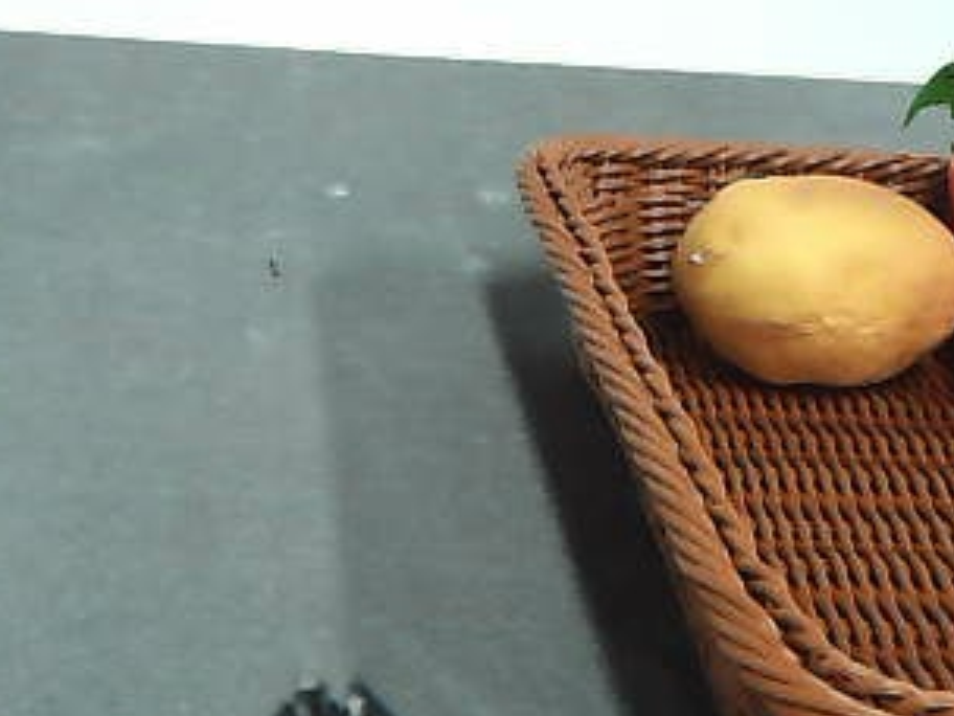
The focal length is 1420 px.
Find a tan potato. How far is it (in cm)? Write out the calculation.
Pixel: (808, 277)
Edges: (820, 177), (820, 381)
Apparent size = 381 - 177 = 204 px
Physical size ≈ 5.9 cm
Distance = focal length × physical size / apparent size = 1420 × 5.9 / 204 = 41.1 cm
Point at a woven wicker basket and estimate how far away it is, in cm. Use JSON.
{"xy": [908, 582], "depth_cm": 35.6}
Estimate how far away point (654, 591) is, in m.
0.363
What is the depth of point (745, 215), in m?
0.408
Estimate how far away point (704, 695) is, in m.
0.330
